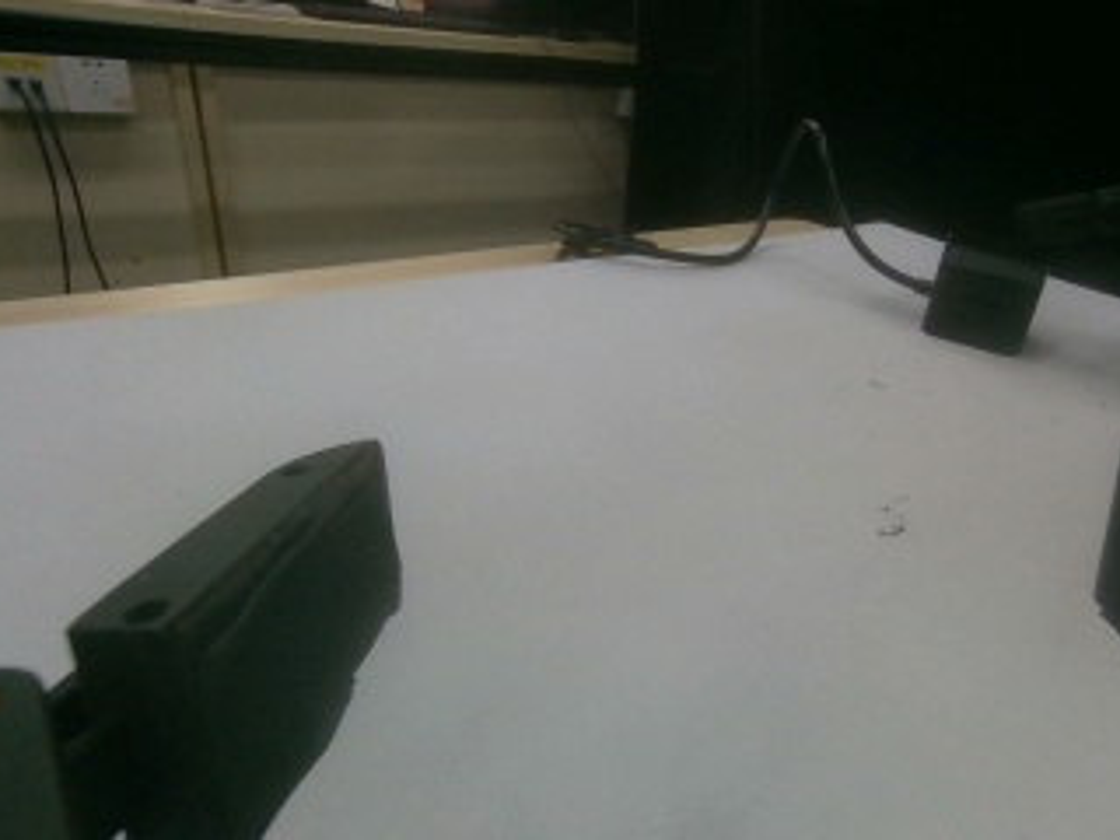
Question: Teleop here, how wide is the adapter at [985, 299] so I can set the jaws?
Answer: approximately 5.5 cm

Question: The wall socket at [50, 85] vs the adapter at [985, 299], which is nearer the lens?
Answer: the adapter

